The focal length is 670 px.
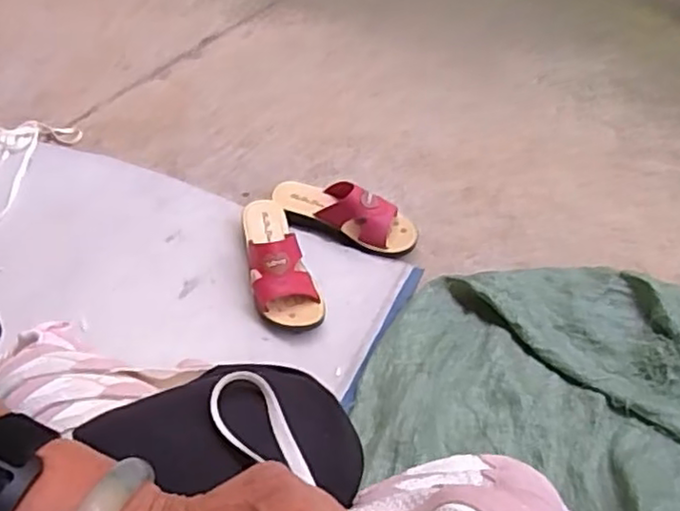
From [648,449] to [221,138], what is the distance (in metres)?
0.813

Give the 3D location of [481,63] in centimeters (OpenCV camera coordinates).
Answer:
(28.5, -38.7, 135.1)

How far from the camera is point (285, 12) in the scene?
1.490 metres

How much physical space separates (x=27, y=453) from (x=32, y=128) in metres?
1.043

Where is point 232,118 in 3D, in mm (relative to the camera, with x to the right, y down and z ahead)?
(-194, -248, 1213)

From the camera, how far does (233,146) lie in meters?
1.163

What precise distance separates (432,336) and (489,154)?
0.422 metres

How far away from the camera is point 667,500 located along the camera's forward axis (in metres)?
0.740

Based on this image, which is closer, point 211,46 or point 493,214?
point 493,214

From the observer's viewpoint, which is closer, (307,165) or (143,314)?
(143,314)

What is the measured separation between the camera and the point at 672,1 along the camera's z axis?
153.9 cm

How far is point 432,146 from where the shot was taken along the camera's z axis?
1.187 metres

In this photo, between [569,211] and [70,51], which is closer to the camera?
[569,211]

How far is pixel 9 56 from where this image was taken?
1295 millimetres

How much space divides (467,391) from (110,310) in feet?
1.658

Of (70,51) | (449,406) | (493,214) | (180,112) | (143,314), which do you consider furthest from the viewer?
(70,51)

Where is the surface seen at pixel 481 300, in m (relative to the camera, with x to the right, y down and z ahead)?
(0.196, 0.063, 0.927)

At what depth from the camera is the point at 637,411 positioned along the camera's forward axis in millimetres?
834

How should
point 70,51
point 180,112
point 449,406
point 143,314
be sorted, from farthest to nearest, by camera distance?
point 70,51 → point 180,112 → point 143,314 → point 449,406

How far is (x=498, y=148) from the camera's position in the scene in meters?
1.184

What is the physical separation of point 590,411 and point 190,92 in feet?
2.864

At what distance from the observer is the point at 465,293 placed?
93.7 cm

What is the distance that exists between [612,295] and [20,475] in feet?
2.810
